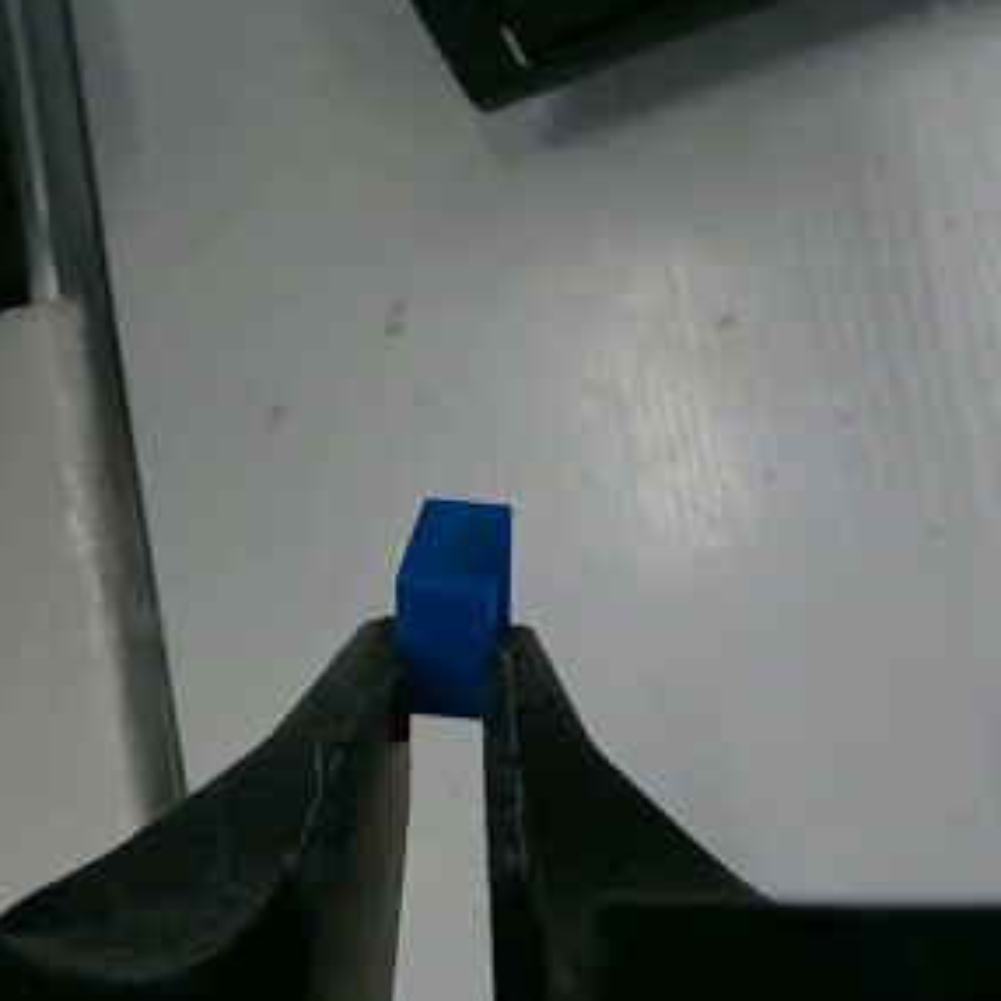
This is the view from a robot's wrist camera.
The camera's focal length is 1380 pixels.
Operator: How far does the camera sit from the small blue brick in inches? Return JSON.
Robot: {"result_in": 5.4}
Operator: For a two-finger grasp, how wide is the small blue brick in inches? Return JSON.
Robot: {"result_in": 0.4}
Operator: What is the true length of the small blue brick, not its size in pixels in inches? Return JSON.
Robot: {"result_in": 0.9}
